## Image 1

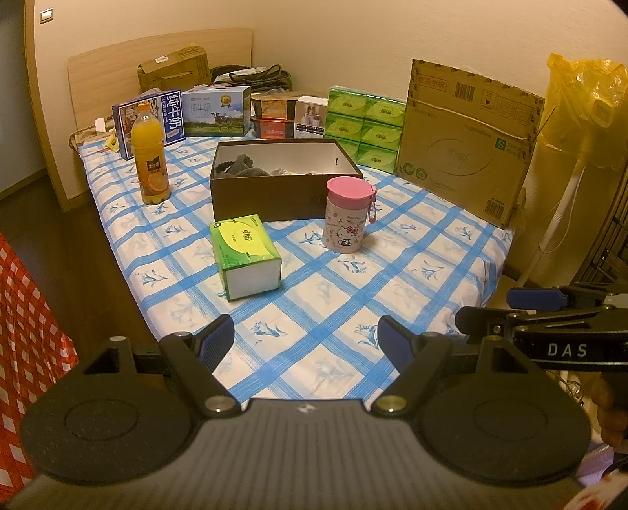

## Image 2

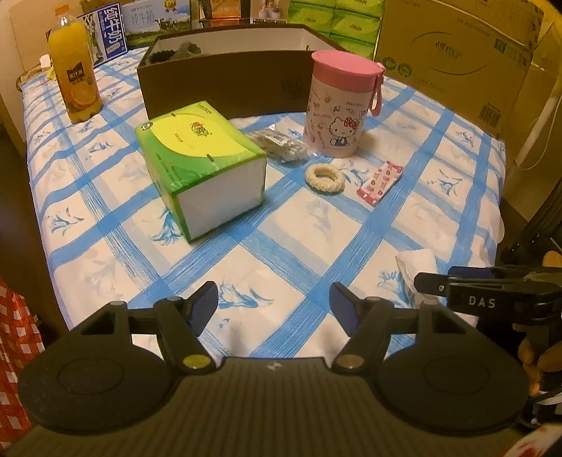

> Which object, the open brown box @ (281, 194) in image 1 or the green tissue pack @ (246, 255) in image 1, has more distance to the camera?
The open brown box
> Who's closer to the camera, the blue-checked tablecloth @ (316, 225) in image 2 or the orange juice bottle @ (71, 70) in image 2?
The blue-checked tablecloth
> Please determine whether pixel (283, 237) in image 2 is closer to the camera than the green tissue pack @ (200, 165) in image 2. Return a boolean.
False
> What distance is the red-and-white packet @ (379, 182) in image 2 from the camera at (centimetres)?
Roughly 33 centimetres
